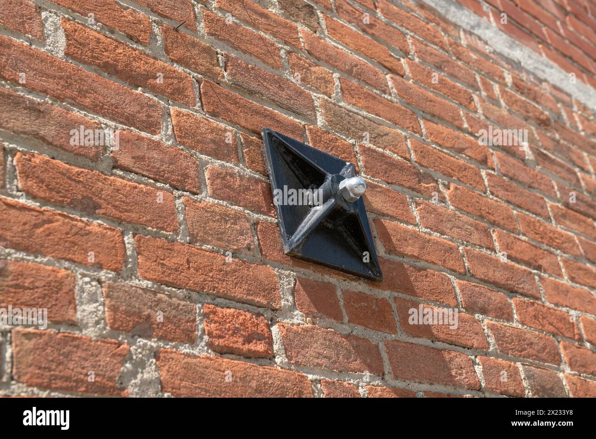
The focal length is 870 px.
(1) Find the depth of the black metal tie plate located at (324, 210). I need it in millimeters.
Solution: 1085 millimeters
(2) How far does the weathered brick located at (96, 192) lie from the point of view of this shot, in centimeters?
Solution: 95.3 centimeters
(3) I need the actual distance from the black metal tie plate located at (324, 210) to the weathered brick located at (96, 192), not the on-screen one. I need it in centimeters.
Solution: 28.8 centimeters
